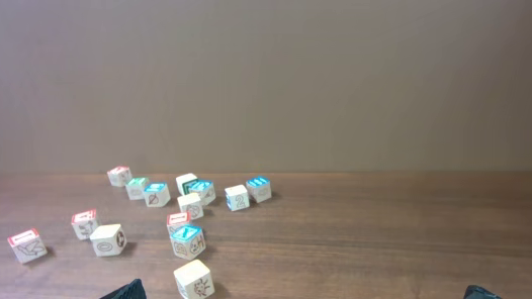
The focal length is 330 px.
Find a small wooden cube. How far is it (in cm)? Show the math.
Position in the image: (107, 236)
Edge pixels: (103, 225), (113, 255)
Size in pixels = √((113 − 103)² + (255 − 225)²) = 32 px
True size ≈ 4.3 cm
Distance = focal length × true size ÷ size in pixels = 330 × 4.3 ÷ 32 = 44.3 cm
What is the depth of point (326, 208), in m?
0.514
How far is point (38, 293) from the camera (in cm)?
37.2
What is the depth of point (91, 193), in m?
0.618
